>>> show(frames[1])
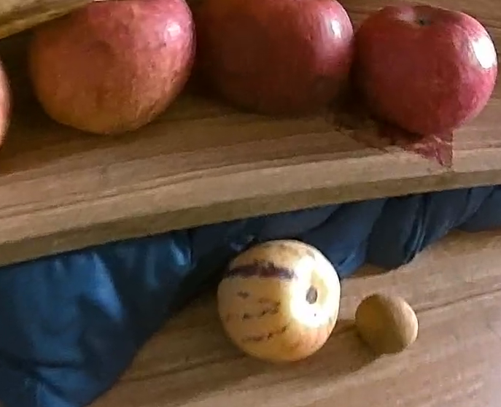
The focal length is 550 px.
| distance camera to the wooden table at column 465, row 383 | 227 millimeters |
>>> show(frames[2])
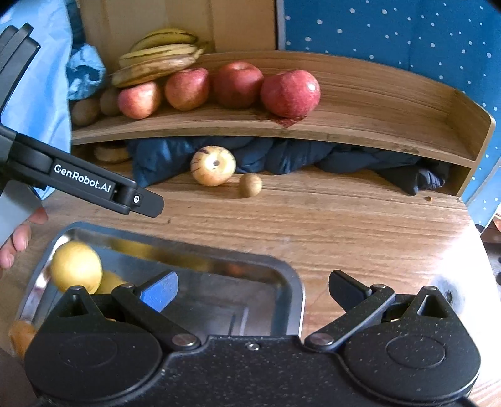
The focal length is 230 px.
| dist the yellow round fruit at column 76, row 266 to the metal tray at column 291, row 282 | 188 millimeters |
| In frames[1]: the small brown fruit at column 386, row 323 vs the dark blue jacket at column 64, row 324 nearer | the dark blue jacket |
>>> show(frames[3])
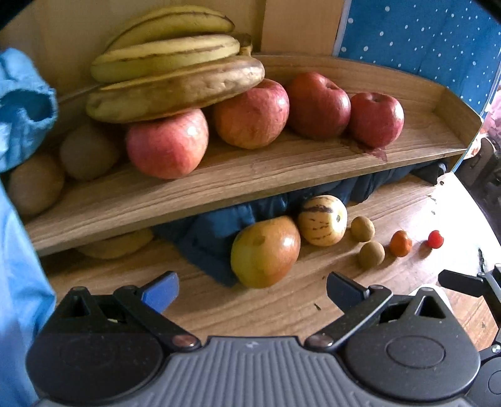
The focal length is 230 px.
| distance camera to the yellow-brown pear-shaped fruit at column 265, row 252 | 172 millimeters |
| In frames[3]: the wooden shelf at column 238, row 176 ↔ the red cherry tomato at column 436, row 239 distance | 250 millimeters |
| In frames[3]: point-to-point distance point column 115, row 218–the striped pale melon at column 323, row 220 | 168 millimeters |
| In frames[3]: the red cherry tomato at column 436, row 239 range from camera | 221 millimeters |
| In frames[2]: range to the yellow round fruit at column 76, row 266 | 158 millimeters |
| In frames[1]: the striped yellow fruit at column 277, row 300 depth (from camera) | 195 millimeters |
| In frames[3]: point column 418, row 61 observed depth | 230 millimeters |
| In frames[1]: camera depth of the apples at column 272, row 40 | 204 millimeters |
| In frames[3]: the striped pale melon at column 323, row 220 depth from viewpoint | 194 millimeters |
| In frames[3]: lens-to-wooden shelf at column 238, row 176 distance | 181 millimeters |
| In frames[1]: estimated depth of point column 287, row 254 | 206 millimeters |
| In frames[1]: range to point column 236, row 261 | 211 millimeters |
